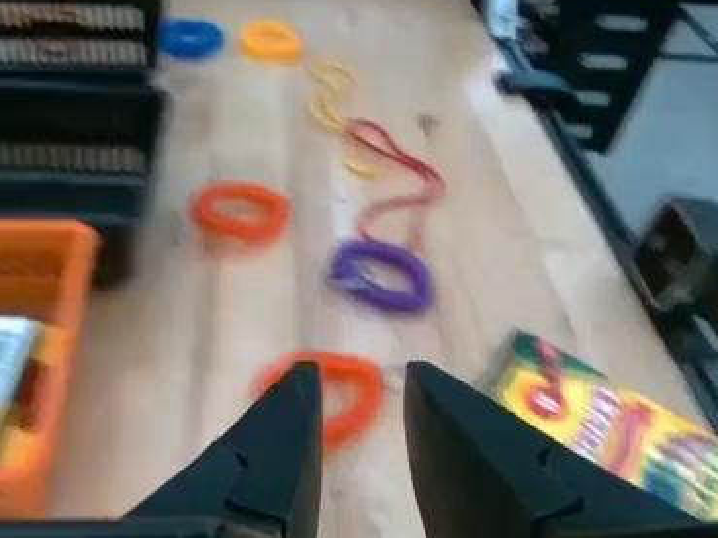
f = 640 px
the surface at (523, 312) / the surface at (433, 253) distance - 0.057 meters.
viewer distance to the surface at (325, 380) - 0.280 meters.
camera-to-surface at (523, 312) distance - 0.331 meters.
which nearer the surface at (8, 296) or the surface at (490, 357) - The surface at (8, 296).
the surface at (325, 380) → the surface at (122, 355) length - 0.091 meters.
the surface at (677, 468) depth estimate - 0.261 meters.
